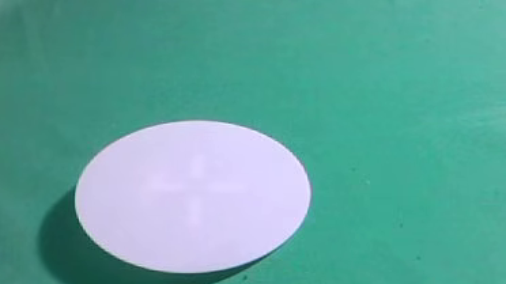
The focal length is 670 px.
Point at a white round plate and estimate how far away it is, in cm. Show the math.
Position in the image: (182, 197)
Edge pixels: (75, 197), (310, 197)
Size in pixels = 310 - 75 = 235 px
Physical size ≈ 11.9 cm
Distance = focal length * physical size / size in pixels = 670 * 11.9 / 235 = 33.9 cm
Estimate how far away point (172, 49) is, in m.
0.492
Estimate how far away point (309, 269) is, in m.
0.311
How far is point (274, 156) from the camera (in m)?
0.369
